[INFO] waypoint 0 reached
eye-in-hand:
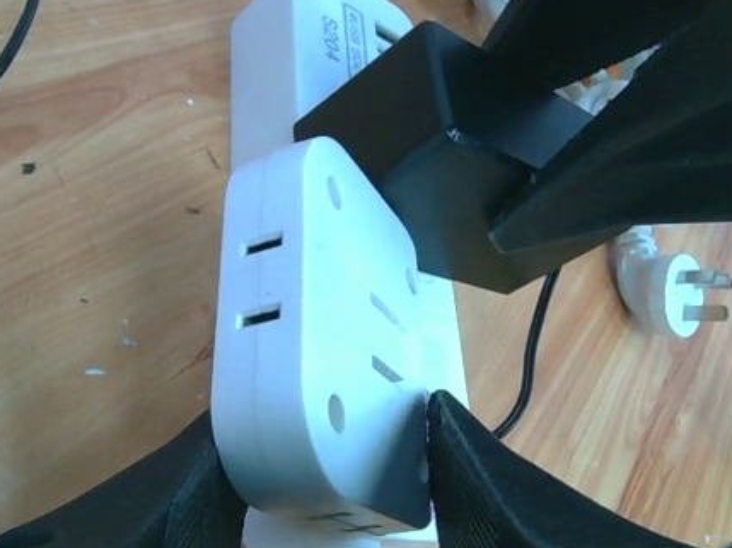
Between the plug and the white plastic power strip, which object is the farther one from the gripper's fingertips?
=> plug
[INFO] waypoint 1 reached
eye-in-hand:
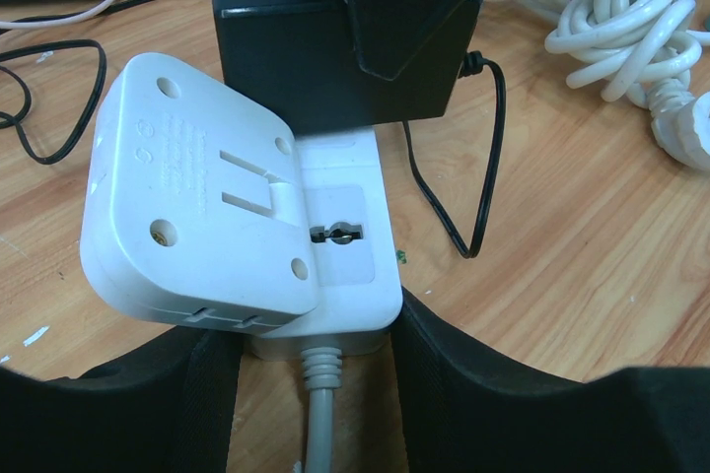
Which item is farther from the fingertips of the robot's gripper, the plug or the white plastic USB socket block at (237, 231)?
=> plug
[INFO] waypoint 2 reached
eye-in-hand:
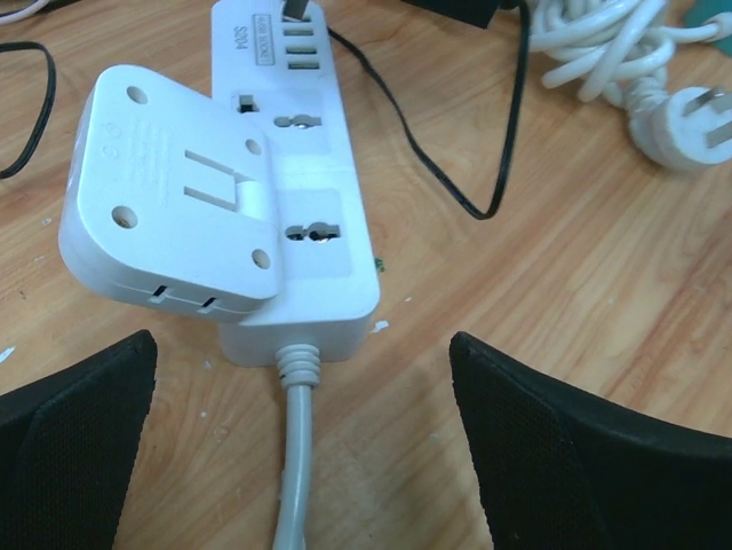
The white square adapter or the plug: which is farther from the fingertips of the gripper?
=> plug
